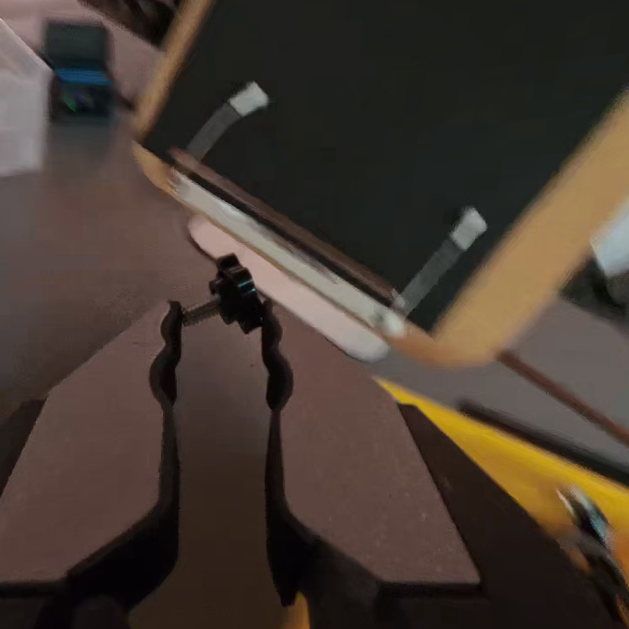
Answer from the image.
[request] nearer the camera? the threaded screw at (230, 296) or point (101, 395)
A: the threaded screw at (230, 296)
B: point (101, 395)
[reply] B
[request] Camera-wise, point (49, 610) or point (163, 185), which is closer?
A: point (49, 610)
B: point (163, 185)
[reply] A
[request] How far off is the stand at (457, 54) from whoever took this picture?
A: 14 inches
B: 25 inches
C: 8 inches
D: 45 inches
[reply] A
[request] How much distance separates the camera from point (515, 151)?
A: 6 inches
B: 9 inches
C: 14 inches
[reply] C
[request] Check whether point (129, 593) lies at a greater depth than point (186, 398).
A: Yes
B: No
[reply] B
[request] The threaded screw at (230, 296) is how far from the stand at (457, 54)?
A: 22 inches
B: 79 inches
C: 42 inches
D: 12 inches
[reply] D
